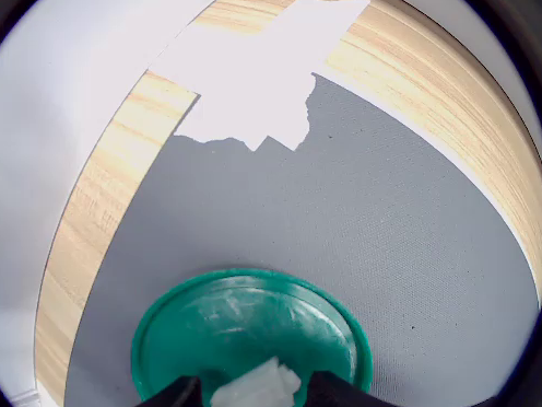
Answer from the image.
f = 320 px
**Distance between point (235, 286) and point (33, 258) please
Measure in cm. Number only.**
9.6

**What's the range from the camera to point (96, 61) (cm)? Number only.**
8.2

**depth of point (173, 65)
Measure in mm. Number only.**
114

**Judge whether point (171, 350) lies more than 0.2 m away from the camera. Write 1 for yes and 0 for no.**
0

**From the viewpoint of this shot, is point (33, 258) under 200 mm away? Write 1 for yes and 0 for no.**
1

